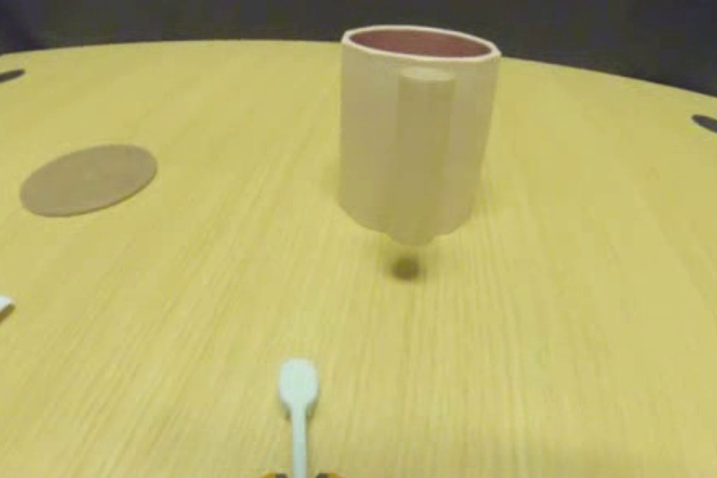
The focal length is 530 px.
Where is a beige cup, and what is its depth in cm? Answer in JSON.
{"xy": [419, 71], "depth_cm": 19.1}
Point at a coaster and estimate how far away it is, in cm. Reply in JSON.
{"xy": [92, 177], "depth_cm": 32.5}
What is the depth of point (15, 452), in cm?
16.3
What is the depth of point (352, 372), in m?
0.20
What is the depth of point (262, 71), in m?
0.49
